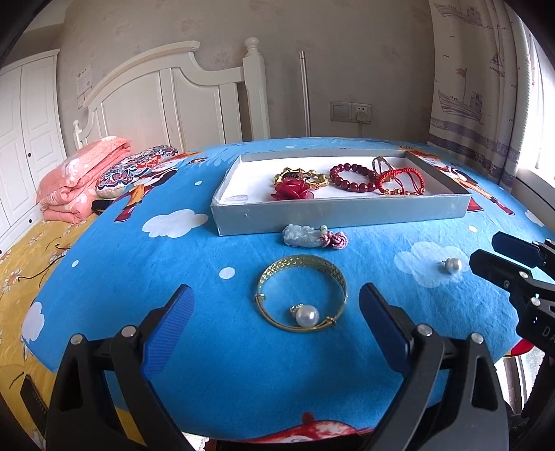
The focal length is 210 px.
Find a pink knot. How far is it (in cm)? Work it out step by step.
Location: (338, 240)
Edge pixels: (320, 238), (348, 241)
Span in pixels = sqrt((348 - 320)^2 + (241 - 238)^2) = 28 px
Real span ≈ 2.3 cm
Depth = focal length * real span / span in pixels = 210 * 2.3 / 28 = 17.2 cm
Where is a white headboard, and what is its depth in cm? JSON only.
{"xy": [156, 99], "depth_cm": 80.4}
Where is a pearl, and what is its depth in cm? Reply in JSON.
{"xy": [307, 317], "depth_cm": 11.4}
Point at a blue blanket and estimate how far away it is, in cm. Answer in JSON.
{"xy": [238, 378], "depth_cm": 9.2}
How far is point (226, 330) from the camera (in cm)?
11.8
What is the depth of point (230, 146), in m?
0.490
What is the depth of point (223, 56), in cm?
70.0
